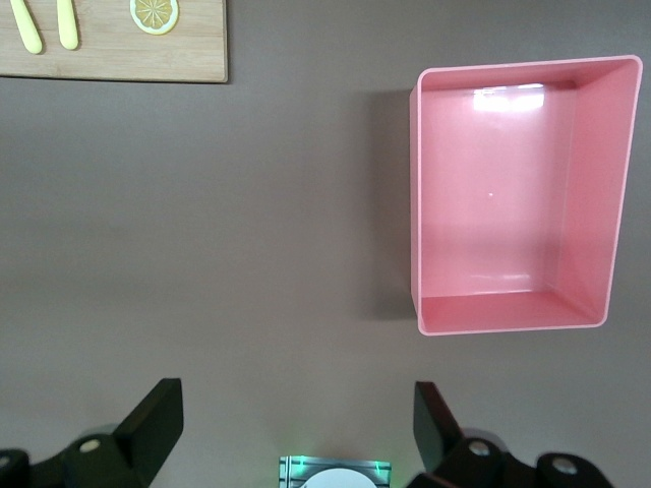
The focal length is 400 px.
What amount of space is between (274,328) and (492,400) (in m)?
0.38

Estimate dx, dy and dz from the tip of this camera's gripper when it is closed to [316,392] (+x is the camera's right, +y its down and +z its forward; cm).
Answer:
(-0.8, 18.2, 48.0)

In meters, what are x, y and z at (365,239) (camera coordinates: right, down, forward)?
(0.055, -0.009, 0.575)

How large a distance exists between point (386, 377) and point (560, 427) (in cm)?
31.0

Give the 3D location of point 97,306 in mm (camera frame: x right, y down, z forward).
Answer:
(-361, 95, 610)

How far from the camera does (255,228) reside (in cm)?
57.4

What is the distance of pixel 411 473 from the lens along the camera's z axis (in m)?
0.68

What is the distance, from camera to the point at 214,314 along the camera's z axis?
61.0 cm

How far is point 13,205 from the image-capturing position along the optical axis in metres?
0.57

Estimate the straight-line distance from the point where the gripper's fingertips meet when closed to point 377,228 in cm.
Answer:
42.4

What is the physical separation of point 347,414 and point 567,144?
0.53 m

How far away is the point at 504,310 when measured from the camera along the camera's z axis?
0.54 metres

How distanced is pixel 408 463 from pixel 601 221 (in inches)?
19.46

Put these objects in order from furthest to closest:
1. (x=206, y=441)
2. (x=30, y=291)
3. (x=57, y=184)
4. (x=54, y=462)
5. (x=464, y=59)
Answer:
1. (x=206, y=441)
2. (x=30, y=291)
3. (x=57, y=184)
4. (x=464, y=59)
5. (x=54, y=462)

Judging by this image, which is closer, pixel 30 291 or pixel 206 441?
pixel 30 291

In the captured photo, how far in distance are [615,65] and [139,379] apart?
31.01 inches

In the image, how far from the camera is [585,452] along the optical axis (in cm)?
66.3

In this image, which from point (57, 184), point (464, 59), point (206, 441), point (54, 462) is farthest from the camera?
point (206, 441)

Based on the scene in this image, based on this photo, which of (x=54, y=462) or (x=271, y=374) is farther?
(x=271, y=374)

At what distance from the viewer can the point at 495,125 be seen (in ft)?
1.74

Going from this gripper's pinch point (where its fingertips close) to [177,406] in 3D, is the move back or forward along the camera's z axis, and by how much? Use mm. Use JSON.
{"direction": "back", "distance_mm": 20}

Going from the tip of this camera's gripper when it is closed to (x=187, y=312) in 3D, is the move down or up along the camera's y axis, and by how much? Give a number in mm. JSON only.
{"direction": "down", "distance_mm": 44}

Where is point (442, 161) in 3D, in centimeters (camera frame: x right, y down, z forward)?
(15.9, -11.7, 54.2)

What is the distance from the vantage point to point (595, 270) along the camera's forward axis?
0.50m

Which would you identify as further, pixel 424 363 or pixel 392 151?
pixel 424 363

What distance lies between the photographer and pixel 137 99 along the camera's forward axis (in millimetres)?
529

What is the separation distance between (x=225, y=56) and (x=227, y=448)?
2.044 ft
